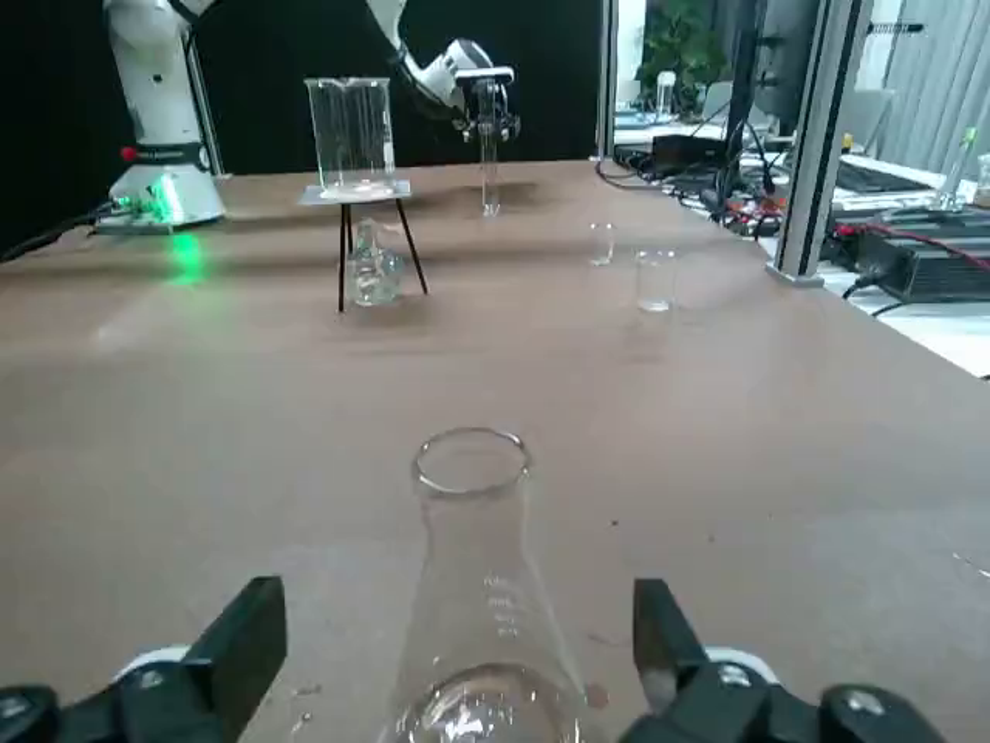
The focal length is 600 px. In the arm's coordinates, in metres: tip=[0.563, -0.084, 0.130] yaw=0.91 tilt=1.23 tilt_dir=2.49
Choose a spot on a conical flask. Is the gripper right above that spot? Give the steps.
Conical flask: at (486, 672)
Where the gripper would land: below the image
Error right in the image ~ 0.000 m
Error up in the image ~ 0.070 m
Image right, in the arm's axes = (cos(yaw), sin(yaw)) = (cos(0.91), sin(0.91)) = (0.614, 0.790)
Image up, in the arm's axes = (-sin(yaw), cos(yaw)) = (-0.790, 0.614)
Move = error right * image right + error up * image up = 0.000 * (0.614, 0.790) + 0.070 * (-0.790, 0.614) = (-0.055, 0.043) m
New position = tip + move = (0.563, -0.084) + (-0.055, 0.043) = (0.508, -0.041) m
Length of the move = sqrt((-0.055)**2 + 0.043**2) = 0.070 m
Lined up (within 0.02 m)? 0.070 >= 0.02, so no
